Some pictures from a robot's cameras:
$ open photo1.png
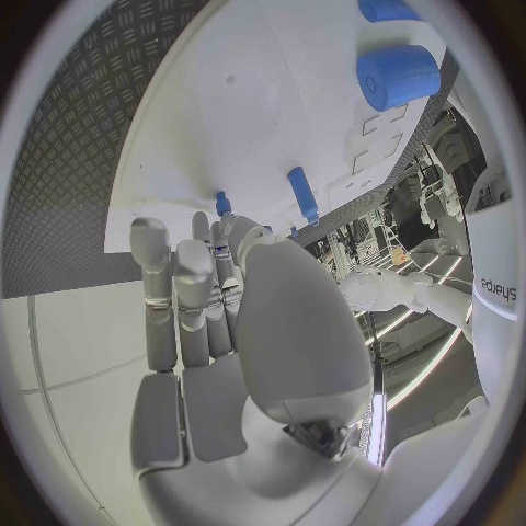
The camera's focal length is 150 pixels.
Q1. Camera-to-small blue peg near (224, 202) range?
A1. approximately 11.7 centimeters

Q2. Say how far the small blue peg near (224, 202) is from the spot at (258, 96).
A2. approximately 7.0 centimeters

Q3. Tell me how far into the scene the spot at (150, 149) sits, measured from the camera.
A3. approximately 6.2 centimeters

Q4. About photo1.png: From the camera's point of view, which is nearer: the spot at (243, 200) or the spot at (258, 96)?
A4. the spot at (258, 96)

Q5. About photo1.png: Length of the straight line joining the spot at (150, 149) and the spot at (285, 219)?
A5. approximately 22.7 centimeters

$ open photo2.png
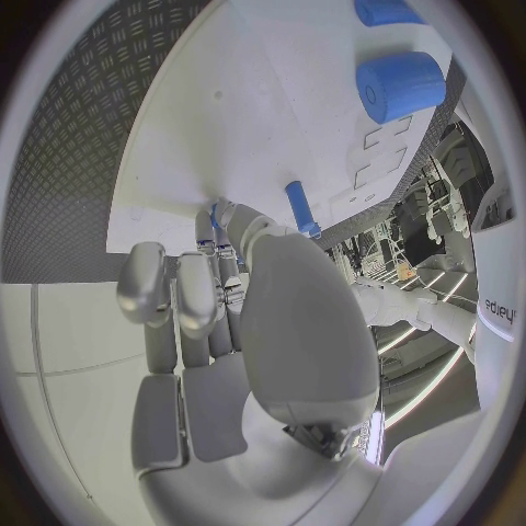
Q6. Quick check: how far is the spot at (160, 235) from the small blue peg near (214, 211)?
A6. approximately 8.4 centimeters

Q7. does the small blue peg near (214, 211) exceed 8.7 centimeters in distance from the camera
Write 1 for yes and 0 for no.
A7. 1

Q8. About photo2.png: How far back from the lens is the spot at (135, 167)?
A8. approximately 6.5 centimeters

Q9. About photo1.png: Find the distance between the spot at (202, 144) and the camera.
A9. approximately 7.5 centimeters

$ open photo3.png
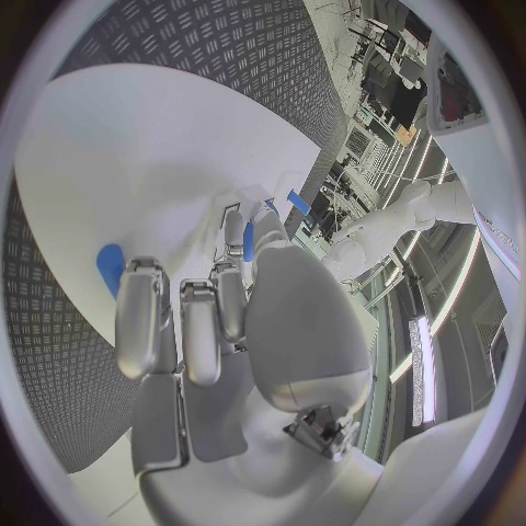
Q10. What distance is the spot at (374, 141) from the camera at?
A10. approximately 143.0 centimeters

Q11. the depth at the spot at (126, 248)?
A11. approximately 6.7 centimeters

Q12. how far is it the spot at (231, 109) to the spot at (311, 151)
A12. approximately 21.5 centimeters

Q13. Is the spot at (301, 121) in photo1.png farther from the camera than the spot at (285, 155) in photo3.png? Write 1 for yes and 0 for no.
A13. 0

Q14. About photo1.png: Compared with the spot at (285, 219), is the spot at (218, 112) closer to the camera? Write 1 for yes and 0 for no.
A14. 1

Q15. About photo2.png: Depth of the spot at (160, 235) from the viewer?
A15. approximately 15.2 centimeters

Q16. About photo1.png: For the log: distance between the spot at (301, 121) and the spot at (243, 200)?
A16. approximately 8.8 centimeters

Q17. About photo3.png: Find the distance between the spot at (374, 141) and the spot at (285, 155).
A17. approximately 238.6 centimeters

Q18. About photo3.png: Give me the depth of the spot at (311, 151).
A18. approximately 23.4 centimeters

